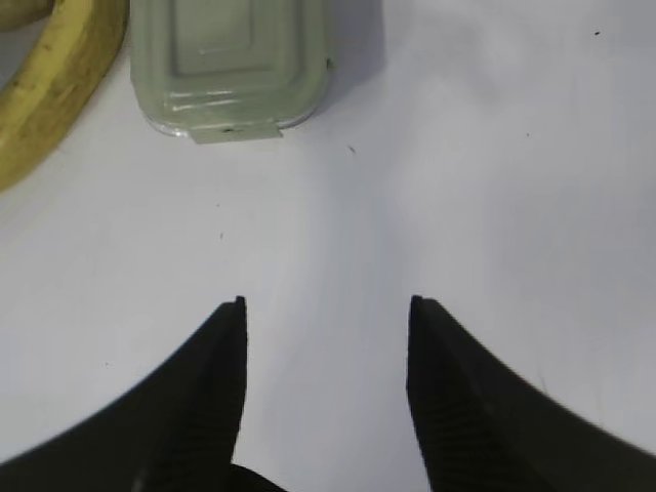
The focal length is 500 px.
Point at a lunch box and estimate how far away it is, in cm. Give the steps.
Position in the image: (231, 62)
Edges: (130, 71), (330, 71)
Size in the image = 330 - 130 = 200 px
Physical size ≈ 10.3 cm
Distance from the camera = focal length × physical size / size in the image = 500 × 10.3 / 200 = 25.8 cm
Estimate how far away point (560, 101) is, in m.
0.291
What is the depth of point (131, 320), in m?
0.311
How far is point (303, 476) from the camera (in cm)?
29.3
